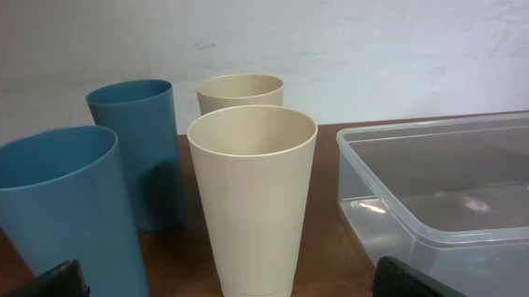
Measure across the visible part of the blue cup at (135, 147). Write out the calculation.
Real span ≈ 17.8 cm
Edges: (128, 82), (144, 229)
Apparent span = √((144 - 128)² + (229 - 82)²) = 148 px
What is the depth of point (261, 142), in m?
0.259
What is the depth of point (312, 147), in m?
0.189
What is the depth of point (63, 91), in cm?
58.0
